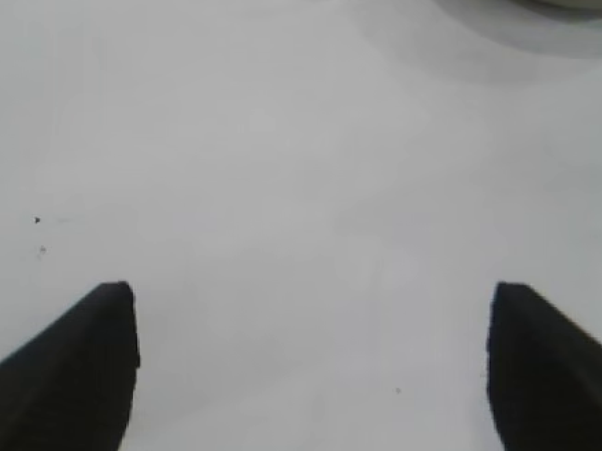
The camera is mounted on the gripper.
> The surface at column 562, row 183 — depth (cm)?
Roughly 39.2 cm
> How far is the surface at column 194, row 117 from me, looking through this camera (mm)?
Roughly 426 mm
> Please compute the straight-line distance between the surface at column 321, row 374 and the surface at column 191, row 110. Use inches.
Roughly 7.1 in
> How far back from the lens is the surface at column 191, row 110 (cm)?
Roughly 42.9 cm
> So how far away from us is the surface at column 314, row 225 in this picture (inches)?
Roughly 15.2 in
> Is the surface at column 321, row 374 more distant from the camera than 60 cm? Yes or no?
No
